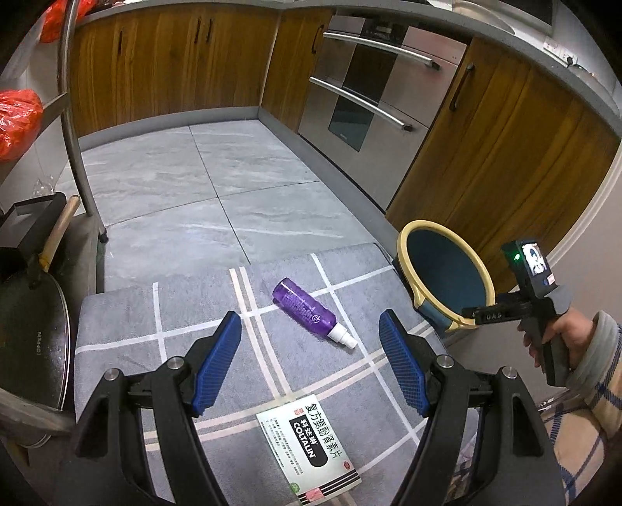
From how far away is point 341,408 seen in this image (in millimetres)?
242

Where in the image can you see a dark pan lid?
(31, 343)

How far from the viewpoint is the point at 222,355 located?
3.55 inches

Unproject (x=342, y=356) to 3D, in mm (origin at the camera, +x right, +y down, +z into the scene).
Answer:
(45, 131, 289)

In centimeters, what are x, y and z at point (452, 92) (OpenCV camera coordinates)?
(36.4, -41.0, 41.2)

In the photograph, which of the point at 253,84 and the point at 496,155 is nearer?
the point at 496,155

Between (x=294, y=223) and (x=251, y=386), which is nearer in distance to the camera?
(x=251, y=386)

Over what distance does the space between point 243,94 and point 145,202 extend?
35.53 inches

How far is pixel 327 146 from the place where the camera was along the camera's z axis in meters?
0.885

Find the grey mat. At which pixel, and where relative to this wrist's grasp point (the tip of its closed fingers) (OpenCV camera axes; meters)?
(175, 350), offset (-0.157, 0.078, 0.105)

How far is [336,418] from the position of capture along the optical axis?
0.232m

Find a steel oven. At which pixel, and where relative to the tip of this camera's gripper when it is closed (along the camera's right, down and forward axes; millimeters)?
(369,101), offset (201, -531, 509)

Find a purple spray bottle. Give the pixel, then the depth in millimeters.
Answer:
[307, 311], 291 millimeters

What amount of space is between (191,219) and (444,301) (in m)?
0.765

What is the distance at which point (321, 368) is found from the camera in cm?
27.2

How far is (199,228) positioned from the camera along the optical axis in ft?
2.174

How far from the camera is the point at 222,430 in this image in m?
0.194

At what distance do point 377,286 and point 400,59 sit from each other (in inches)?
25.59

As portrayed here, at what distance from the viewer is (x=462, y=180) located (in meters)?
0.487

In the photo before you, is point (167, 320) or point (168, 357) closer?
point (168, 357)

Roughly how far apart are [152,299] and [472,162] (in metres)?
0.695

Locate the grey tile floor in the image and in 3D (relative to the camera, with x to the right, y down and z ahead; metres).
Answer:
(175, 187), at (-0.486, -0.249, 0.756)

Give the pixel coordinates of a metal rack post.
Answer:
(69, 130)
